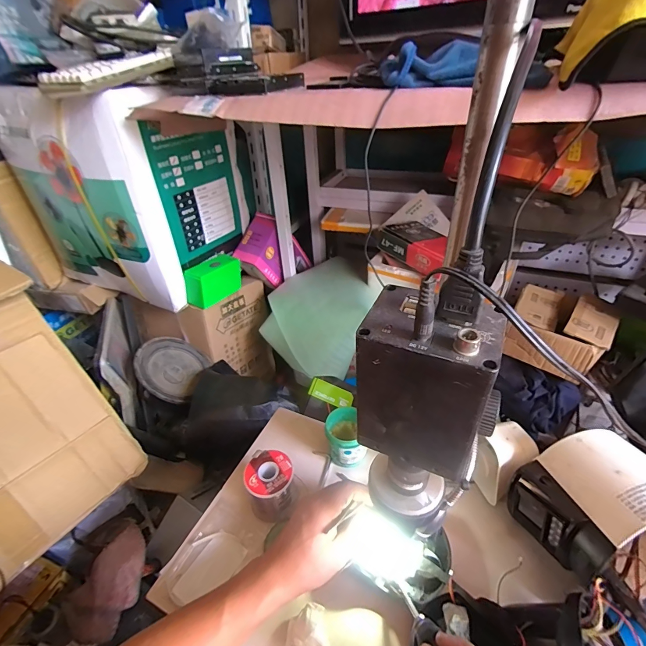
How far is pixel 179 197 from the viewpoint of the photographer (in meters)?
0.809

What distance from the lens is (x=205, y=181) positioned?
863 millimetres

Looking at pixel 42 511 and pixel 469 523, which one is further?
pixel 42 511

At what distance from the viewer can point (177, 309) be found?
3.021 feet

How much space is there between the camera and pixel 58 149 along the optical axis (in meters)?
0.705

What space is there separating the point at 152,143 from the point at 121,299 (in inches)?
20.86

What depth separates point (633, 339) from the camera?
0.836 meters

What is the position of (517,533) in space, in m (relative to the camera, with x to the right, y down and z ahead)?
(0.240, 0.259, 0.430)

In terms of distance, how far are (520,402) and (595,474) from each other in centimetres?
55.8

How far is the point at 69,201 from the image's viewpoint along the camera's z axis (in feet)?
2.554

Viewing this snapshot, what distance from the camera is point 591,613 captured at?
0.315 metres

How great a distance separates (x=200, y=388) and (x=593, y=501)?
0.754 meters

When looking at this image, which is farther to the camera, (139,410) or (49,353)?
(139,410)

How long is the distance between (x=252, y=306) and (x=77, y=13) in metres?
0.729

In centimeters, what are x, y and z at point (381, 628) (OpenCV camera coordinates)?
(6.2, 32.3, 36.8)

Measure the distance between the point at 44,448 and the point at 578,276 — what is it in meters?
1.502

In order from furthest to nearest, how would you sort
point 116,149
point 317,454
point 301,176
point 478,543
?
point 301,176 > point 116,149 > point 317,454 > point 478,543

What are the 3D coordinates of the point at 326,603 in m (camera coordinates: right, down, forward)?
(0.004, 0.309, 0.383)

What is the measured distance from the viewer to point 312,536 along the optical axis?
35.7 centimetres

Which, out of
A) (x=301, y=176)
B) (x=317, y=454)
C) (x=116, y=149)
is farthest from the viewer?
(x=301, y=176)

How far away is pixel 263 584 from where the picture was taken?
0.342 metres

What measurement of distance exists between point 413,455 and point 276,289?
0.886 meters

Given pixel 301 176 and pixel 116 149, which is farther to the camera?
pixel 301 176
